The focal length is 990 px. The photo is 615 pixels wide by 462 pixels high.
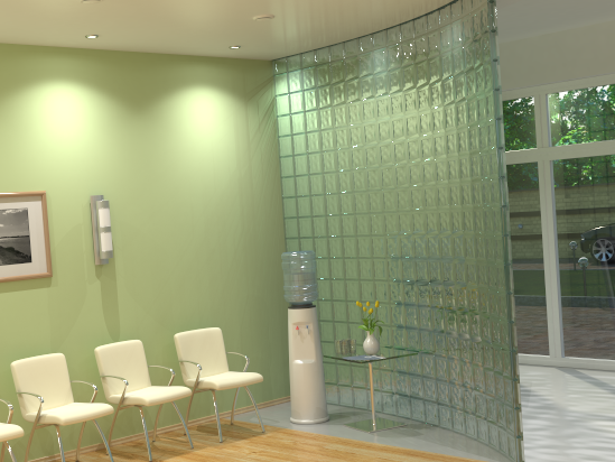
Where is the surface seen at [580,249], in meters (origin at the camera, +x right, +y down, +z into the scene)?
(2.83, 0.19, 10.56)

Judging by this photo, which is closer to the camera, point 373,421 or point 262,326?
point 373,421

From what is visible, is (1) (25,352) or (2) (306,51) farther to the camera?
(2) (306,51)

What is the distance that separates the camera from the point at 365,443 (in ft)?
25.9

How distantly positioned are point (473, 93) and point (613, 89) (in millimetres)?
3424

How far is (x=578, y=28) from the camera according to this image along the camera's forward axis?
1028 cm

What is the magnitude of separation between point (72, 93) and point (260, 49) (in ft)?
6.09

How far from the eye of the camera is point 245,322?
9.41 m

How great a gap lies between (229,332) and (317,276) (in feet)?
3.30

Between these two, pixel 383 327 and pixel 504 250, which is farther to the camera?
pixel 383 327

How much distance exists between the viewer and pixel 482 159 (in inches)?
287

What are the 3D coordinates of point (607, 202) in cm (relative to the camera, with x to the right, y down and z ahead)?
(303, -29, 1033)

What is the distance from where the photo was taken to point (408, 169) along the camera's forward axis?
8412mm

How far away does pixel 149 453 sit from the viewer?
25.2 feet

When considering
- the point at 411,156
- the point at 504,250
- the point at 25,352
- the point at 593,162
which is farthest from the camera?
the point at 593,162

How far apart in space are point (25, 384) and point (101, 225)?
1.46 metres

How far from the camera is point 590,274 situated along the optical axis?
34.5 ft

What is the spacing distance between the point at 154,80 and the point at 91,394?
2788 millimetres

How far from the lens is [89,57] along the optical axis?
8.25 meters

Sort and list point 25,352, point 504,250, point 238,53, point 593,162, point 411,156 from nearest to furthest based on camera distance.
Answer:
point 504,250, point 25,352, point 411,156, point 238,53, point 593,162

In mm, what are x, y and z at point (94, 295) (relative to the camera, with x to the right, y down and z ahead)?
(-1781, 539, 8206)

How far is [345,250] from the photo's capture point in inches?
362

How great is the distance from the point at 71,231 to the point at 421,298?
2.96 m
